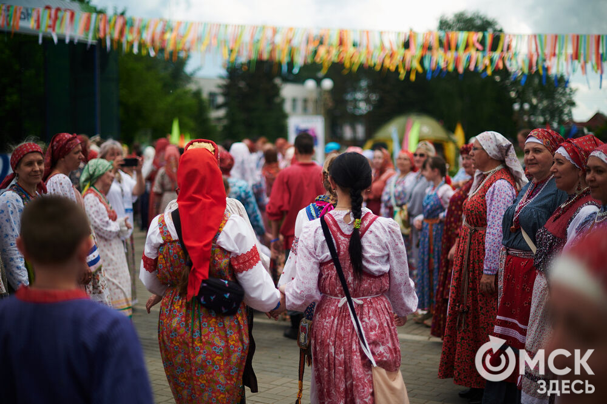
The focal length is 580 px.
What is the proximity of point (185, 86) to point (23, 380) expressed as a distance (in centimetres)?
6941

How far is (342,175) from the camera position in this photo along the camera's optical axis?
329 centimetres

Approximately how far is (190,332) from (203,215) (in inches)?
26.4

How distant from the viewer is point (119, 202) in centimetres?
716

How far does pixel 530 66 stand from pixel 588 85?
129 cm

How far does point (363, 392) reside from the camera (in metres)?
3.14

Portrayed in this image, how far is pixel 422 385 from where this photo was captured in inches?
210

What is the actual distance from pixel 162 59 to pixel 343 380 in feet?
204

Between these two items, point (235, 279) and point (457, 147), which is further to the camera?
point (457, 147)

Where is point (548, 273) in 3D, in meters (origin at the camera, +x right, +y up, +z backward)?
(1.54, -0.45, -3.67)

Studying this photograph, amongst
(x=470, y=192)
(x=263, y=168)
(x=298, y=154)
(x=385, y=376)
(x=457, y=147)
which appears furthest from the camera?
(x=457, y=147)

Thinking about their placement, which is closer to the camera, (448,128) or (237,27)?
(237,27)

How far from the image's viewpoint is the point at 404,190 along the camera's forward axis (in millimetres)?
8453

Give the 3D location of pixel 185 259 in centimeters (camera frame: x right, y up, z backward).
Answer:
(-67, -33, -332)

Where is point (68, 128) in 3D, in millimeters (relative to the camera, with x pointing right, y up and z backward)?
(-5291, 1649, -13172)

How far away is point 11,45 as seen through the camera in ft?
36.5

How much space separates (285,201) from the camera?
22.2 feet

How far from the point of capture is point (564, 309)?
1.51 meters

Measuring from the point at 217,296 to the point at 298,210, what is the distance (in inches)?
138

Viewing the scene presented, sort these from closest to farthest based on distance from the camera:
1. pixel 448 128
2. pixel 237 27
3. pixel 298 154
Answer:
pixel 298 154
pixel 237 27
pixel 448 128

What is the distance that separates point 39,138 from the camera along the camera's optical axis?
11570mm

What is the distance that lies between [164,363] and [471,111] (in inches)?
1743

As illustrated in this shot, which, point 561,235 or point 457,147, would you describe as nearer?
point 561,235
